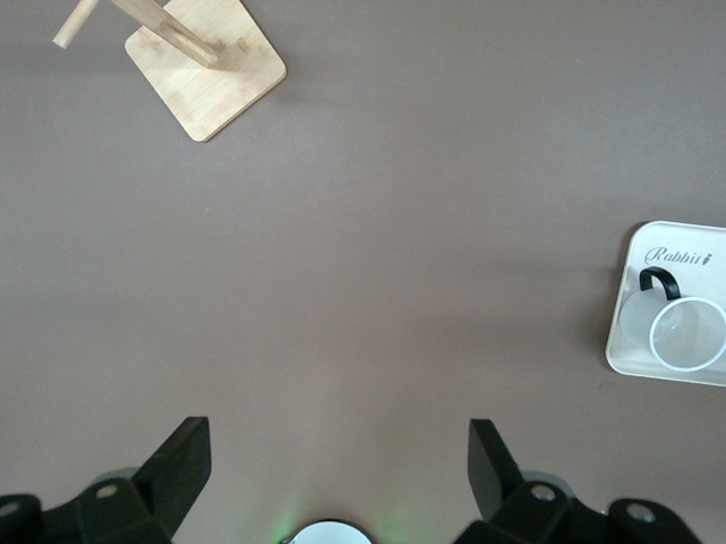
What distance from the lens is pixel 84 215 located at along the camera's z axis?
0.635 m

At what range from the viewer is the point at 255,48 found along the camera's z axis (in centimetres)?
57.2

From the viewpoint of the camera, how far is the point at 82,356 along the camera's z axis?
67.5 cm

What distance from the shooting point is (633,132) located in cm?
57.8

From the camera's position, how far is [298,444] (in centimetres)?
68.4

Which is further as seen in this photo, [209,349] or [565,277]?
[209,349]

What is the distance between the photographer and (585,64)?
0.566 metres

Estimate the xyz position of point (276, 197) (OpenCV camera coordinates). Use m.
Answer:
(-0.127, -0.111, 0.617)

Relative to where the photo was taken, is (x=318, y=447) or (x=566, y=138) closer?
(x=566, y=138)

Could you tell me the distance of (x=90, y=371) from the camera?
679mm

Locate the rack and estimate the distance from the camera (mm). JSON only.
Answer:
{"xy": [210, 68], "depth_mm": 580}

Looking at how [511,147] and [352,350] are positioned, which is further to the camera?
[352,350]

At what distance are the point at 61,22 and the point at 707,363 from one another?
94.6cm

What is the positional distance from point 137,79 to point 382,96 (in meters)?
0.337

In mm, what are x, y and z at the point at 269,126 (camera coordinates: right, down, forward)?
(-133, -206, 600)

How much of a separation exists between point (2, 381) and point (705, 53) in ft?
3.640

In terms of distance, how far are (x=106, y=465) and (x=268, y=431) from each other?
11.00 inches

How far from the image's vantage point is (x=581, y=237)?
1.990ft
